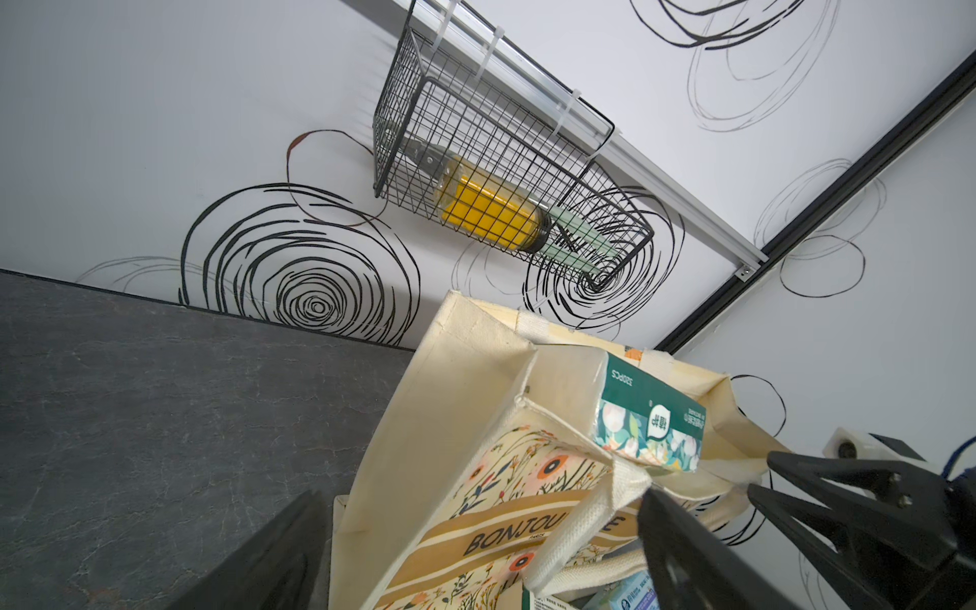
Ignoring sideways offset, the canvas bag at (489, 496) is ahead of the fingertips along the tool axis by 10.2 cm.
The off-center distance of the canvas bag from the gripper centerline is 0.4 cm to the right.
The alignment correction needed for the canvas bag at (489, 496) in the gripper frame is 0.4 cm to the right and 13.9 cm down.
